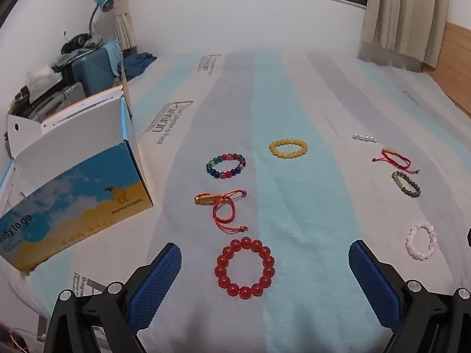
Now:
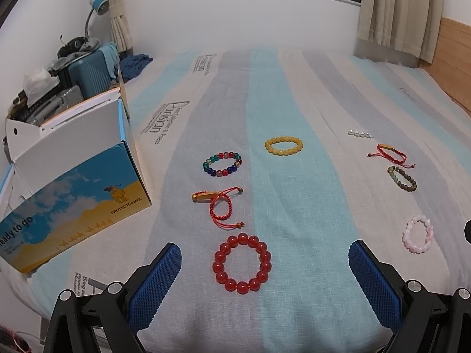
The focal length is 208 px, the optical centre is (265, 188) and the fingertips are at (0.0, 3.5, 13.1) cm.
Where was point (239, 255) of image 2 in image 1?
[242, 259]
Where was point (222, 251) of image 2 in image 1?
[225, 255]
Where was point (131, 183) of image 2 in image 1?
[133, 184]
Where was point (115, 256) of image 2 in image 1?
[115, 257]
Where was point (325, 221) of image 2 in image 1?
[331, 227]
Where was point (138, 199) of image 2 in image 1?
[140, 200]
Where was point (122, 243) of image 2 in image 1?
[123, 245]
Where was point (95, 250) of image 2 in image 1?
[95, 250]
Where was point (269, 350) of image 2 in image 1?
out of view
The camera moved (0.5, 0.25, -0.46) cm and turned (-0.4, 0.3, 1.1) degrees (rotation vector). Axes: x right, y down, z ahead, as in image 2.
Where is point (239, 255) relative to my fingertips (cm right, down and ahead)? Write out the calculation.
Same point in image 1: (242, 259)
Lens distortion: small
Without the rotation = (242, 259) rotated by (0.4, -0.3, -1.1) degrees = (242, 258)
Disparity in x = 242 - 239 = 3 px, too small to triangulate
Depth ≈ 24.0 cm
Right of the camera ≈ -3.0 cm
Down from the camera ≈ 8.1 cm
Offset = (right, down, depth) - fingertips = (-3.0, 8.1, 24.0) - (0.0, 3.5, 13.1) = (-3.0, 4.6, 10.9) cm
Between the fingers? no
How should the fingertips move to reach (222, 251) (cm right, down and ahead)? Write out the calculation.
Same point in image 1: (225, 255)
Lens distortion: small
Without the rotation = (225, 255) rotated by (0.4, -0.3, -1.1) degrees = (225, 254)
Disparity in x = 225 - 222 = 3 px, too small to triangulate
Depth ≈ 23.8 cm
Right of the camera ≈ -5.1 cm
Down from the camera ≈ 7.6 cm
Offset = (right, down, depth) - fingertips = (-5.1, 7.6, 23.8) - (0.0, 3.5, 13.1) = (-5.1, 4.1, 10.7) cm
Between the fingers? no
